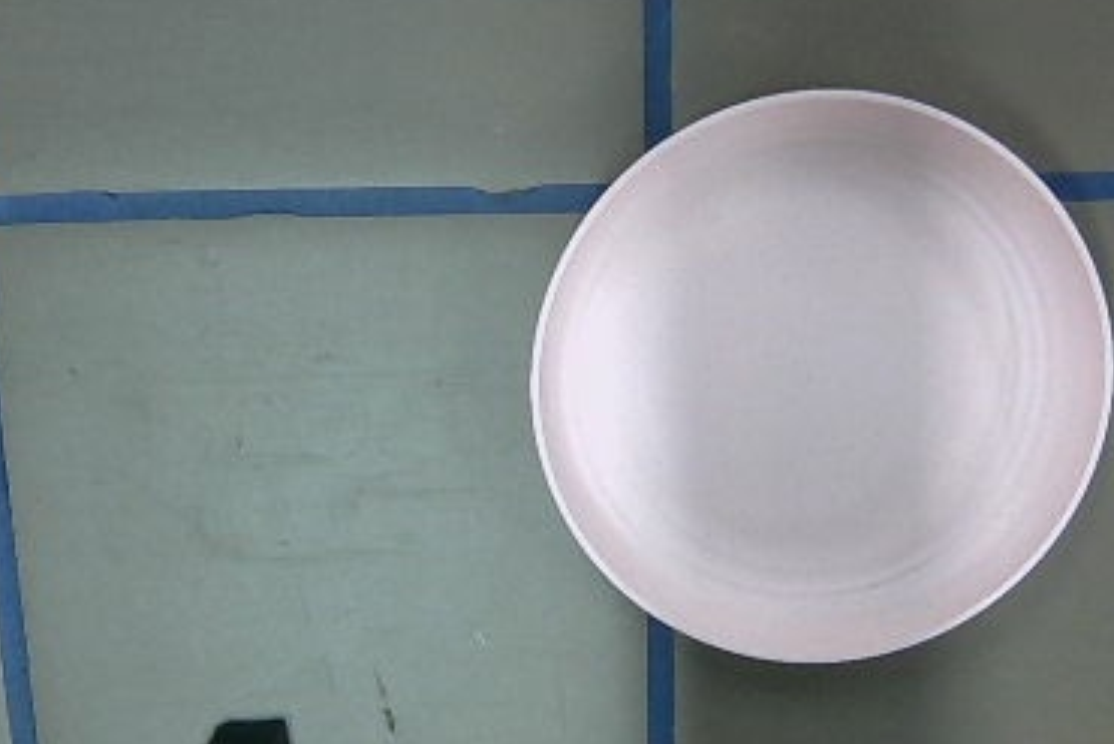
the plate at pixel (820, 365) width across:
19.4 cm
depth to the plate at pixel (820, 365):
49.3 cm
